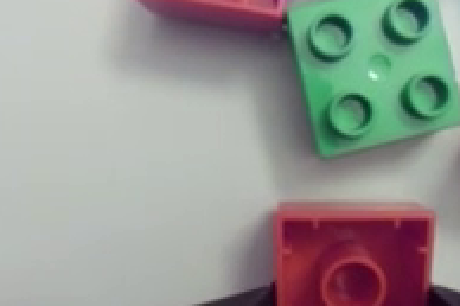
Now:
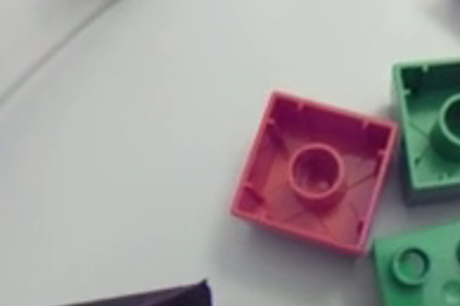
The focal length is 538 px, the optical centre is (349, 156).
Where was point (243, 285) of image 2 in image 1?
[141, 75]
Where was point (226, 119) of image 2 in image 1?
out of view
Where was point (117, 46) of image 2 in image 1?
out of view
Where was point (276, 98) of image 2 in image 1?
out of view
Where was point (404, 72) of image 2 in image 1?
out of view
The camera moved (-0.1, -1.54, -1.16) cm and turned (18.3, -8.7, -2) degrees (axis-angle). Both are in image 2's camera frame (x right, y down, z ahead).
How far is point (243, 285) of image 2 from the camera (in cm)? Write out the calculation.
In image 1: (141, 75)
Lens distortion: too large to triangulate
Estimated depth: about 13.8 cm
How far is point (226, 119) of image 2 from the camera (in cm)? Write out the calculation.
In image 1: out of view, so can't triangulate
Estimated depth: about 15.1 cm
